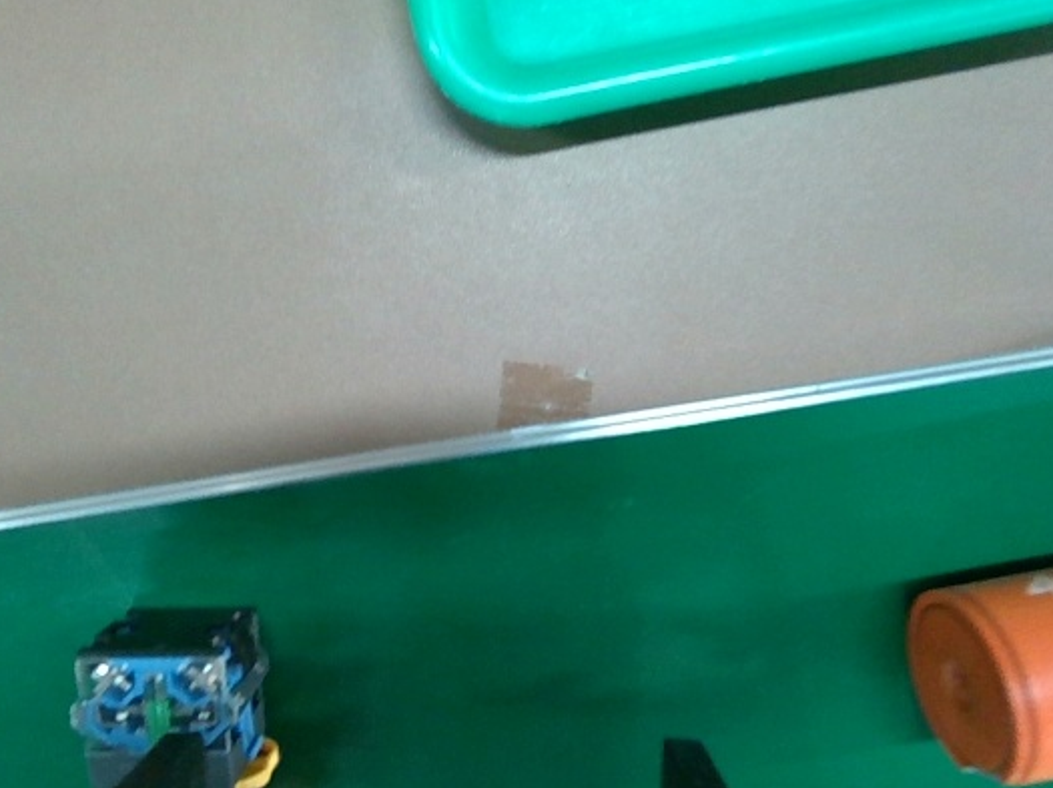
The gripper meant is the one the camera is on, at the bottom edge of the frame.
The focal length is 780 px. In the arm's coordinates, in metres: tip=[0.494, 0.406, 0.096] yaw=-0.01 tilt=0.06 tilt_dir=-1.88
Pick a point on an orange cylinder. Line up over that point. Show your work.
Orange cylinder: at (1019, 658)
Going straight down, the gripper lands at: (451, 685)
Offset right in the image ≈ 0.121 m
Offset up in the image ≈ 0.020 m
Image right, in the arm's axes = (cos(yaw), sin(yaw)) = (cos(-0.01), sin(-0.01)) = (1.000, -0.010)
Image up, in the arm's axes = (-sin(yaw), cos(yaw)) = (0.010, 1.000)
Move = offset right × image right + offset up × image up = 0.121 × (1.000, -0.010) + 0.020 × (0.010, 1.000) = (0.121, 0.019) m
New position = tip + move = (0.494, 0.406) + (0.121, 0.019) = (0.615, 0.425) m
Distance to move = √(0.121² + 0.019²) = 0.122 m
Lined up before the move (within 0.02 m)? 0.122 ≥ 0.02, so no
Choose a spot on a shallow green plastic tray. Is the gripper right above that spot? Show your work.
Shallow green plastic tray: at (516, 57)
Going straight down, the gripper lands at: (451, 685)
Offset right in the image ≈ 0.019 m
Offset up in the image ≈ 0.170 m
Image right, in the arm's axes = (cos(yaw), sin(yaw)) = (cos(-0.01), sin(-0.01)) = (1.000, -0.010)
Image up, in the arm's axes = (-sin(yaw), cos(yaw)) = (0.010, 1.000)
Move = offset right × image right + offset up × image up = 0.019 × (1.000, -0.010) + 0.170 × (0.010, 1.000) = (0.021, 0.170) m
New position = tip + move = (0.494, 0.406) + (0.021, 0.170) = (0.515, 0.576) m
Distance to move = √(0.021² + 0.170²) = 0.171 m
Lined up (within 0.02 m)? 0.171 ≥ 0.02, so no
